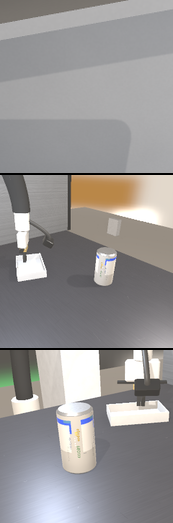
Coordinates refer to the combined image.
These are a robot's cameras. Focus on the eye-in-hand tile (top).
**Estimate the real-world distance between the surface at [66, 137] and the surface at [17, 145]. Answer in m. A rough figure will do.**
Looks like 0.02 meters.

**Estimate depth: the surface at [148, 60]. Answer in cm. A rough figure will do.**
That's 10 centimeters.

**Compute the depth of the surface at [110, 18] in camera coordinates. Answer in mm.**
The camera is 66 millimeters from the surface at [110, 18].

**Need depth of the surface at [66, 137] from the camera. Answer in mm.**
The depth is 114 millimeters.

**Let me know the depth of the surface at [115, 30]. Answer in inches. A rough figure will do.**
Around 4 inches.

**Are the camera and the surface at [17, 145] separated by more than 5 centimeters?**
yes

